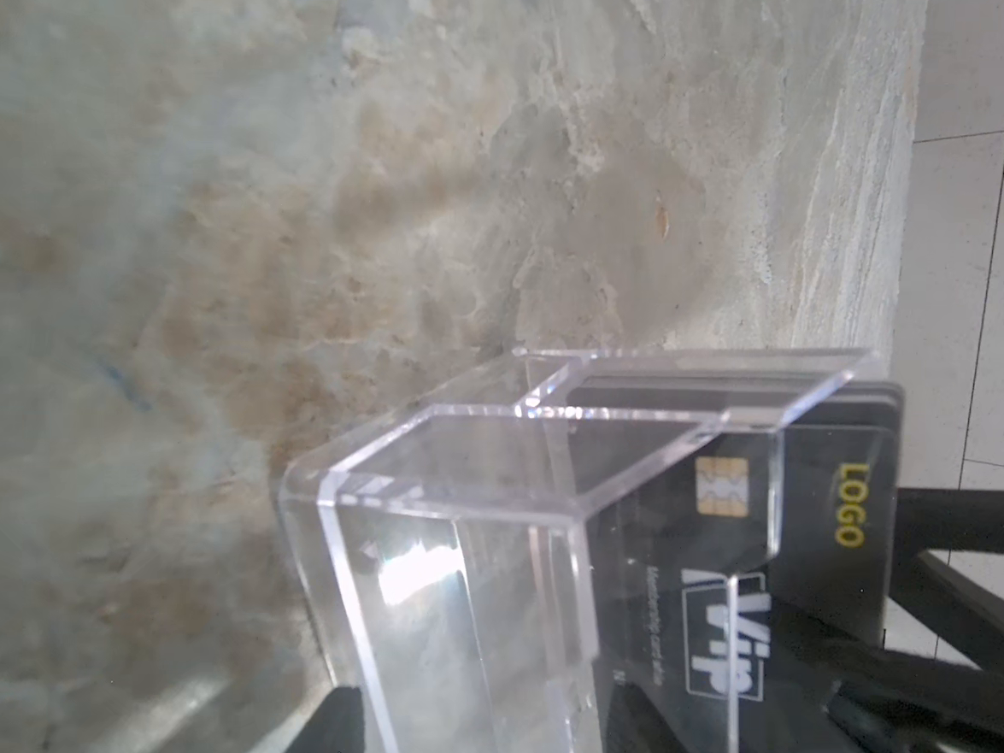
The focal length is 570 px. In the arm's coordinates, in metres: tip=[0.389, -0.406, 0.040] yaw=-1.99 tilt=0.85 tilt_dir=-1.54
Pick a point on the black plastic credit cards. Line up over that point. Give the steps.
Black plastic credit cards: at (823, 550)
Where the gripper would land: (389, 648)
Offset right in the image ≈ 0.045 m
Offset up in the image ≈ 0.022 m
Image right, in the arm's axes = (cos(yaw), sin(yaw)) = (cos(-1.99), sin(-1.99)) = (-0.407, -0.913)
Image up, in the arm's axes = (-sin(yaw), cos(yaw)) = (0.913, -0.407)
Move = offset right × image right + offset up × image up = 0.045 × (-0.407, -0.913) + 0.022 × (0.913, -0.407) = (0.002, -0.050) m
Target = tip + move = (0.389, -0.406) + (0.002, -0.050) = (0.391, -0.456) m
Distance to move = √(0.002² + (-0.050)²) = 0.050 m
Lined up before moving (within 0.02 m)? 0.050 ≥ 0.02, so no
